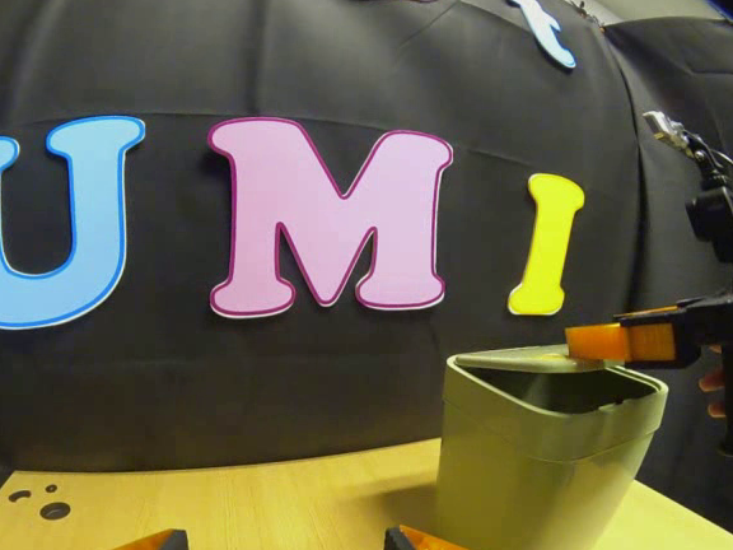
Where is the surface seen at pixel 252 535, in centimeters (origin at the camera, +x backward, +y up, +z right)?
(-41.3, -38.2, -13.5)

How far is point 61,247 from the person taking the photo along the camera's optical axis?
407mm

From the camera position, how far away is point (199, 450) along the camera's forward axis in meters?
0.532

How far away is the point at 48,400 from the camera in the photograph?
425mm

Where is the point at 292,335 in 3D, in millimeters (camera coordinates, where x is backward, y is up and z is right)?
(-556, -95, -104)

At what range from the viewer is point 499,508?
317 mm

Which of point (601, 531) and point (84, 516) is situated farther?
point (84, 516)

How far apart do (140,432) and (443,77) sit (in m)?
0.813

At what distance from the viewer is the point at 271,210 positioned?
0.517 meters

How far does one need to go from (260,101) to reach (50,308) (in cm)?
41.7

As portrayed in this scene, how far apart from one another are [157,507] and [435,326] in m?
0.542

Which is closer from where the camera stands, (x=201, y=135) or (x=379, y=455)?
(x=201, y=135)

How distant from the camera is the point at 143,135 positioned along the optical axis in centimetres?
43.4

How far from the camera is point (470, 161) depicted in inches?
25.46

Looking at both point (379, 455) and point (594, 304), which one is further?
point (594, 304)

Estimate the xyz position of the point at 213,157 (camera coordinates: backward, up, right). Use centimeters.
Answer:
(-47.9, 17.9, -18.5)

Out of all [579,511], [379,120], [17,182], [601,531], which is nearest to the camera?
[579,511]

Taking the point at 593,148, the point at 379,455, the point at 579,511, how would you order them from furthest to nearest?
the point at 593,148 → the point at 379,455 → the point at 579,511

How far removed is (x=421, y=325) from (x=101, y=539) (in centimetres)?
60.1

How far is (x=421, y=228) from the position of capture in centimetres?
61.0

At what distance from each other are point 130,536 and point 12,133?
650mm

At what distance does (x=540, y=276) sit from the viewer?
29.06 inches

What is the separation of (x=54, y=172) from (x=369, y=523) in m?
0.684
